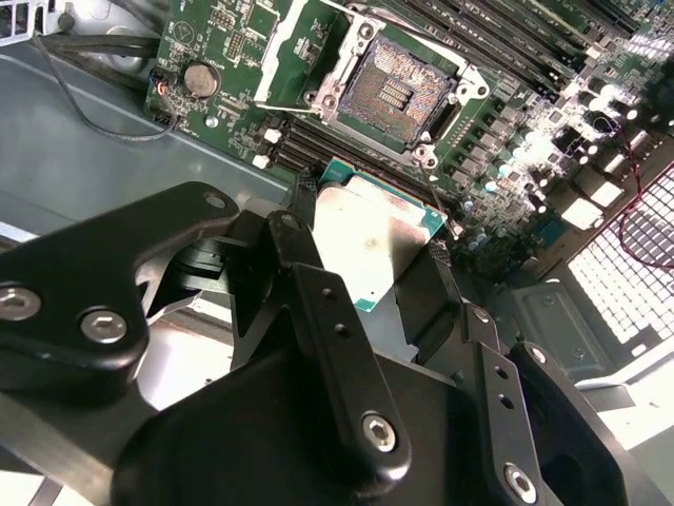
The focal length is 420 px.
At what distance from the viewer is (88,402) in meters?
0.06

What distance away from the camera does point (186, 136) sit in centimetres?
28.8

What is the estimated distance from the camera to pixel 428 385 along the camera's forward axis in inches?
3.51

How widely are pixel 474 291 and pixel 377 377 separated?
0.884 ft

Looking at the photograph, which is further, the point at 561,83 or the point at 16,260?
the point at 561,83

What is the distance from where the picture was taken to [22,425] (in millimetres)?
57

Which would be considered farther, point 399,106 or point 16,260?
point 399,106

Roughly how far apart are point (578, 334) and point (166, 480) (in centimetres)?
26.1

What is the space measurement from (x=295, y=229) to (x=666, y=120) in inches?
10.97

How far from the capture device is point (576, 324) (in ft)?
0.85

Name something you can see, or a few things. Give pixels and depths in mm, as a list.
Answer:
- cpu cover [286,51]: 255 mm

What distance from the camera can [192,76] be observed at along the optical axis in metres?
0.26

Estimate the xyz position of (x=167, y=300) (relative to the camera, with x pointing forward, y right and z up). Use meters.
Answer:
(0.105, -0.042, -0.013)

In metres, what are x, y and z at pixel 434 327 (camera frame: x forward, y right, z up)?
(0.130, 0.031, -0.024)

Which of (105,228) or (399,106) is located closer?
(105,228)

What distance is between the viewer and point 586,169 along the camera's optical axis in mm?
286

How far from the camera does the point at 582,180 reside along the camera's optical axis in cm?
28.6
